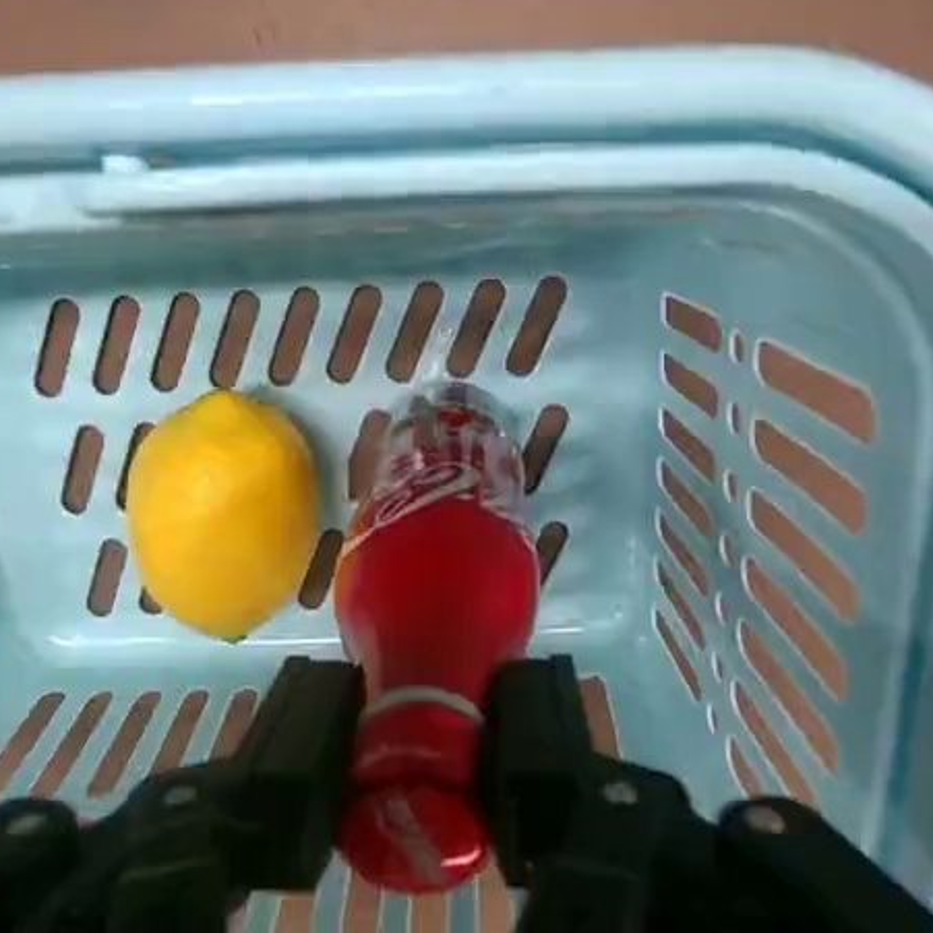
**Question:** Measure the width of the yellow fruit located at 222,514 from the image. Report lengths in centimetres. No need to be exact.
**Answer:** around 6 centimetres

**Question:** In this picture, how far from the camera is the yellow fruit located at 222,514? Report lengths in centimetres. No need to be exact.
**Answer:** around 25 centimetres

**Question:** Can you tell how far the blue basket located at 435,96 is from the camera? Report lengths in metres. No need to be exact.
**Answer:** around 0.10 metres

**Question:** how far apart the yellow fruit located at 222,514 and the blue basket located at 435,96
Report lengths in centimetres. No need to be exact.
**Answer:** around 18 centimetres

